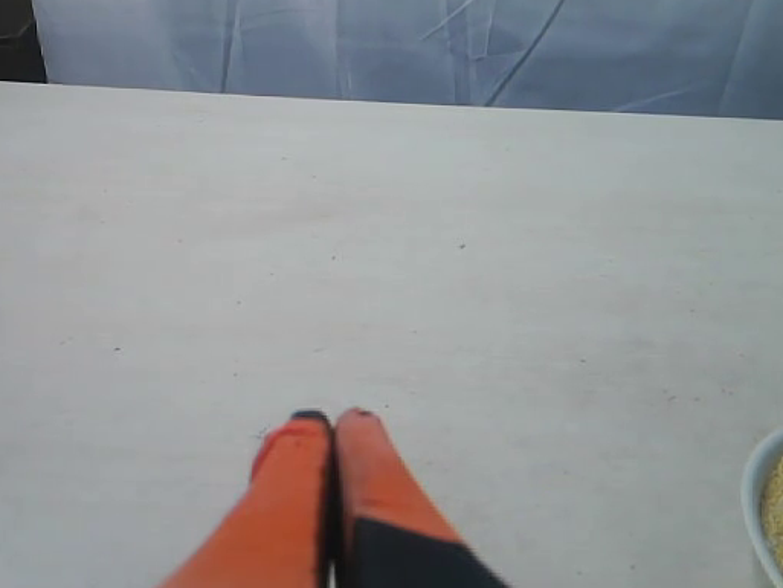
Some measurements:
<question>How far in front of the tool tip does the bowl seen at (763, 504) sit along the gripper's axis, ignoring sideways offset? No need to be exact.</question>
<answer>~141 millimeters</answer>
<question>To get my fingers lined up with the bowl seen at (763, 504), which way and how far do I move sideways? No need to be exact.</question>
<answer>Right 166 millimeters</answer>
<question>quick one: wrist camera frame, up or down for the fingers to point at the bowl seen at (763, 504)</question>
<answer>Down</answer>
